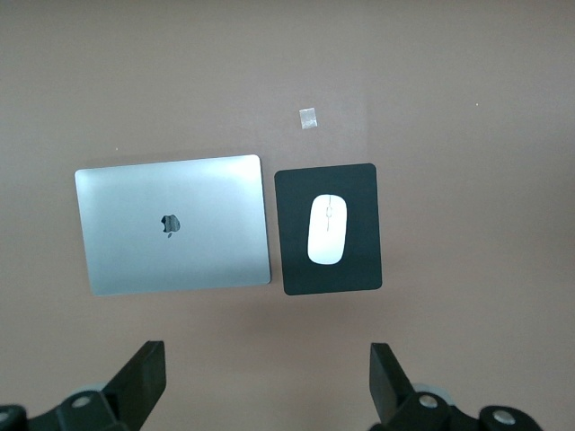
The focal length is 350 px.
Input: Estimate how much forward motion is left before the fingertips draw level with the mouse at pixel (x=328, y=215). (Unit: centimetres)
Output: 39.1 centimetres
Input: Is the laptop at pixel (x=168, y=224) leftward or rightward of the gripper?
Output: left
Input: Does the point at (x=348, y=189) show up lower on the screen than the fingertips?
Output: no
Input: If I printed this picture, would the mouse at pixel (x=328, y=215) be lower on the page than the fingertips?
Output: no
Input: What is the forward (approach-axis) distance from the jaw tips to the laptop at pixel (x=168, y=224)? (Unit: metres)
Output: 0.401 metres
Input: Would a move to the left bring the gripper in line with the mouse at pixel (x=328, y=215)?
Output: no
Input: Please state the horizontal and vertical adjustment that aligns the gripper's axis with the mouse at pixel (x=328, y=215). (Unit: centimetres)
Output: 7.0 centimetres right, 3.5 centimetres up
